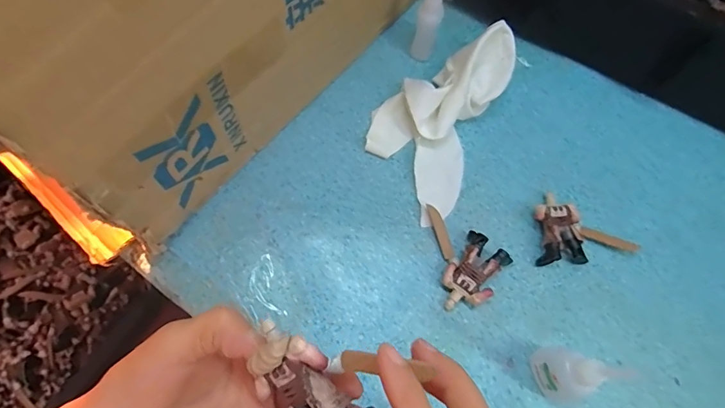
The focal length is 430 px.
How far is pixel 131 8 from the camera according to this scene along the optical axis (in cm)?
18.6

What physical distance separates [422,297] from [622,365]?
0.494ft

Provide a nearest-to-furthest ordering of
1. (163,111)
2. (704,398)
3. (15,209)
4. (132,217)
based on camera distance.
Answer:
(163,111), (132,217), (704,398), (15,209)

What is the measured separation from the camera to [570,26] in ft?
1.26

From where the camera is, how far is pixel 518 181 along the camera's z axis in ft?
1.18

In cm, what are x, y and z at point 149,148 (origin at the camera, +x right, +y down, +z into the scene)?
(-12.1, -3.1, 24.4)

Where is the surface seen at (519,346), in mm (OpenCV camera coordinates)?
(114, 104, 310)

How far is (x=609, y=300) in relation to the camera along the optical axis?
326 mm

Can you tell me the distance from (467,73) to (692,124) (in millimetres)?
211

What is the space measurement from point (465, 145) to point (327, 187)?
0.12 meters

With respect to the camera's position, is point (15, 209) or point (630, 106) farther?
point (15, 209)

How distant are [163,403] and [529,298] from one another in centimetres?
25.4

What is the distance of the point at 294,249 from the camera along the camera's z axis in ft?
1.09

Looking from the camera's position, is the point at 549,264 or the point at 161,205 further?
the point at 549,264

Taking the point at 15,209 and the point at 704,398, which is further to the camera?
the point at 15,209

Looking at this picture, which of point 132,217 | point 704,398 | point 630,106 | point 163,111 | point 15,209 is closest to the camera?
point 163,111

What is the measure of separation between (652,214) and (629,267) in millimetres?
52

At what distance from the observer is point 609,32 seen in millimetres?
368

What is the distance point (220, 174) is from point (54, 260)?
36.1 centimetres

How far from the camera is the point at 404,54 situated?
0.42 m

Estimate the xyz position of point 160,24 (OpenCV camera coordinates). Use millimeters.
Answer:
(-94, -84, 203)

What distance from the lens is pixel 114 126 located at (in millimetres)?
212

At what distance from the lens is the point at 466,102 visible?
360mm
